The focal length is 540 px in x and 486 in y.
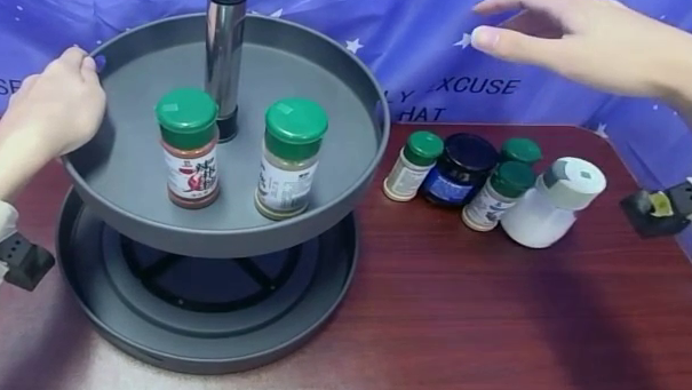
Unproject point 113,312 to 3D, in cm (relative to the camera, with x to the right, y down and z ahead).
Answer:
(-21.8, 12.7, 49.7)

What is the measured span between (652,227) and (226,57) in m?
0.283

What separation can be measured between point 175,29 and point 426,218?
0.371 metres

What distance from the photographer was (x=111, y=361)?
1.569 feet

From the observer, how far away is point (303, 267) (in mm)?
569

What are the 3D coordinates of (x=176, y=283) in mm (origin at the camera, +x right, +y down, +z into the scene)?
(-166, 99, 526)

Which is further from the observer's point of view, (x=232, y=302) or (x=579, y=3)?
(x=232, y=302)

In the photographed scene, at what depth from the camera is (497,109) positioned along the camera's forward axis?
0.740 meters

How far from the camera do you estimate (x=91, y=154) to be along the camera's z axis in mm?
384

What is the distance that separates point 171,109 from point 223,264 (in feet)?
0.958

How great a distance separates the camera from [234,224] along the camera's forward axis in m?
0.367

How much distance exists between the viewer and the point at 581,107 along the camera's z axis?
0.776 m

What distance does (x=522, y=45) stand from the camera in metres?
0.365

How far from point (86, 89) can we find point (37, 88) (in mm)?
34

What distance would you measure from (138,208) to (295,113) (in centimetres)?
14.3

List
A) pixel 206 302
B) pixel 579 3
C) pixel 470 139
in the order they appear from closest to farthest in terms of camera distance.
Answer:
1. pixel 579 3
2. pixel 206 302
3. pixel 470 139

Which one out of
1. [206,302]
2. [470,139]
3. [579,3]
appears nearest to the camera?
[579,3]

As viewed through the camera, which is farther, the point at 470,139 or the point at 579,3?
the point at 470,139

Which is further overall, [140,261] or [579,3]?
[140,261]

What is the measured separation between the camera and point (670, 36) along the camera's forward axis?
13.87 inches

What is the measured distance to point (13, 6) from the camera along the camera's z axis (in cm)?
45.7

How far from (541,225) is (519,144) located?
3.81 inches

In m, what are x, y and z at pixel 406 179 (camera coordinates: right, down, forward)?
(0.063, -0.020, 0.628)
